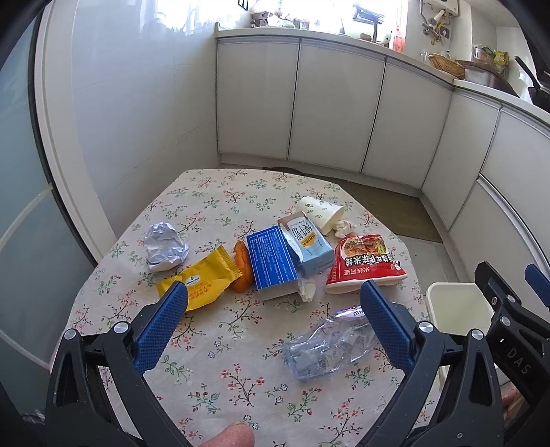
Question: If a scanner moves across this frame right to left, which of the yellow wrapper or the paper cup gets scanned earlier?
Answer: the paper cup

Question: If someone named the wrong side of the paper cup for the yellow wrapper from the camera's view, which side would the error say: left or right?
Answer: right

